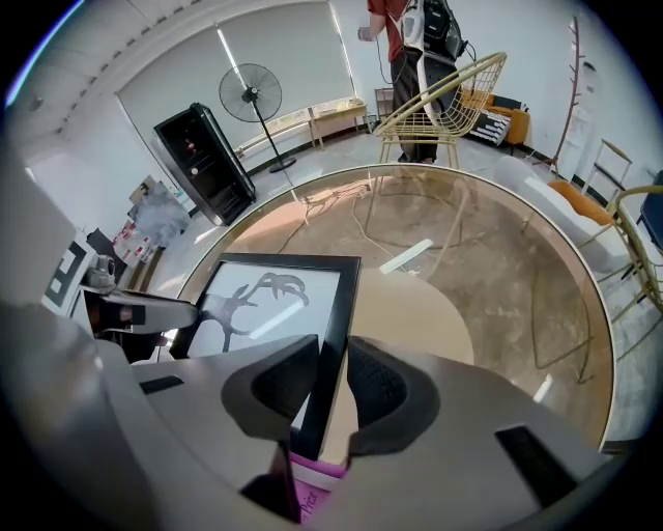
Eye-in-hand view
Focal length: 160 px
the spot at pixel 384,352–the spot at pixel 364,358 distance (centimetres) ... 1.3
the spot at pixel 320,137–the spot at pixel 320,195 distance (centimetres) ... 222.4
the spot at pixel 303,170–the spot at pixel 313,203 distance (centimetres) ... 163.9
